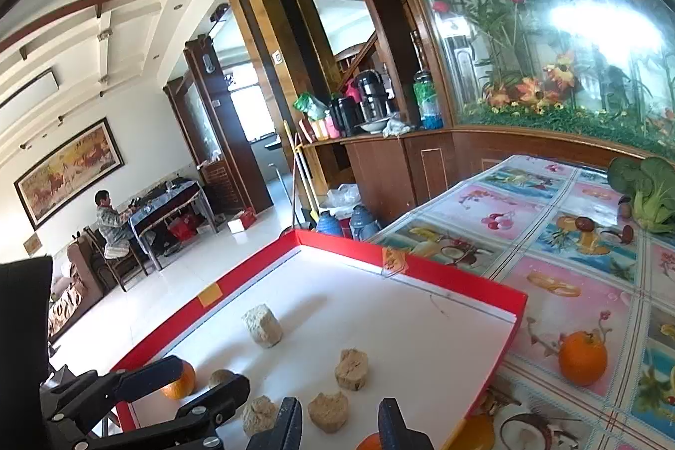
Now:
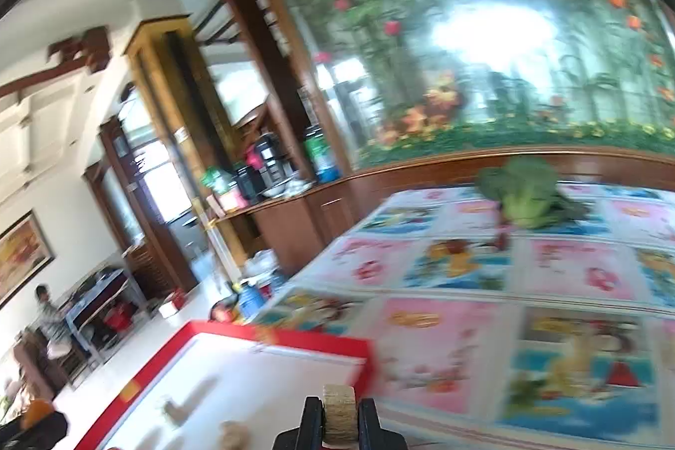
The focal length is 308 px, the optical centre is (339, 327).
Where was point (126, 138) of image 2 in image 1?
[215, 56]
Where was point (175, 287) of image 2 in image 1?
[246, 206]
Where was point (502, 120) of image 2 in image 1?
[615, 116]
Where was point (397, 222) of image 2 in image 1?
[520, 183]
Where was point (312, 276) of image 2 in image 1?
[435, 212]
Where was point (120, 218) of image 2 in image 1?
[198, 132]
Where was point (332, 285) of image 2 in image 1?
[459, 227]
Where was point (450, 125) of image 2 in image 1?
[563, 105]
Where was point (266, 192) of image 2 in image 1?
[364, 126]
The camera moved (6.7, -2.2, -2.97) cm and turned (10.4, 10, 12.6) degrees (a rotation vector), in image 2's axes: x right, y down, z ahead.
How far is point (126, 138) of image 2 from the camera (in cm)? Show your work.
Same point in image 1: (215, 56)
Lens distortion: too large to triangulate
Depth by eye ≈ 237.8 cm
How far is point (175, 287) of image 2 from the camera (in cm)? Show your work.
Same point in image 1: (246, 206)
Lens distortion: too large to triangulate
Depth by eye ≈ 330.3 cm
